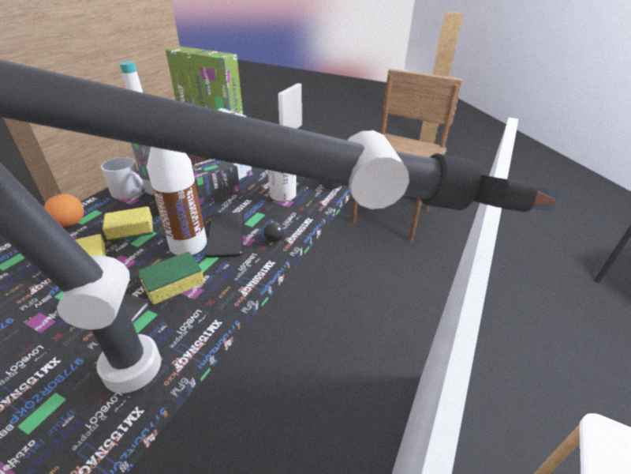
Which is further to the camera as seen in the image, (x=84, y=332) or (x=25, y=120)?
(x=84, y=332)

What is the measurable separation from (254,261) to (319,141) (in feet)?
1.417

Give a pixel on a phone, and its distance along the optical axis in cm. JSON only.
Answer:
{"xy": [225, 235], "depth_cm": 81.0}

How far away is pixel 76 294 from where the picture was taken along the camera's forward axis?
418 mm

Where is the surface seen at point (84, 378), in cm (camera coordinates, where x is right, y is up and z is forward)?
(-33.7, -20.7, 54.9)

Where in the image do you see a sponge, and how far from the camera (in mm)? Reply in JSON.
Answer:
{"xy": [128, 224], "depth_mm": 789}

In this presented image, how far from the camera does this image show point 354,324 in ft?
5.821

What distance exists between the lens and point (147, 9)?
1.708m

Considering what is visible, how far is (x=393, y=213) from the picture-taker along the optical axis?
2519mm

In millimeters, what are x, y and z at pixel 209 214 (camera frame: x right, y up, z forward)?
(-250, 53, 887)

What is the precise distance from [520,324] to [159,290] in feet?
5.655

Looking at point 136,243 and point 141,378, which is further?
point 136,243

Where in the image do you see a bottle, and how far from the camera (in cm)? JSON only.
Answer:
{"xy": [177, 200], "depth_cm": 69.0}

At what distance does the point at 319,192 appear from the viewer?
97.6cm

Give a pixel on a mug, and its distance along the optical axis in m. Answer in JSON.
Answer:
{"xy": [123, 178], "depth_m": 0.905}

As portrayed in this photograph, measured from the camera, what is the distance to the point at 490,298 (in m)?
1.924

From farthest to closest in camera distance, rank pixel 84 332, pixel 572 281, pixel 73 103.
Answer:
pixel 572 281
pixel 84 332
pixel 73 103

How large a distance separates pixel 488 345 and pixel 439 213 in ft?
3.470

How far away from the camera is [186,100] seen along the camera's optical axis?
3.486 feet

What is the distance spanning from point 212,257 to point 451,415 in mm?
558

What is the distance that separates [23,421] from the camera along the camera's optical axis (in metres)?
0.498
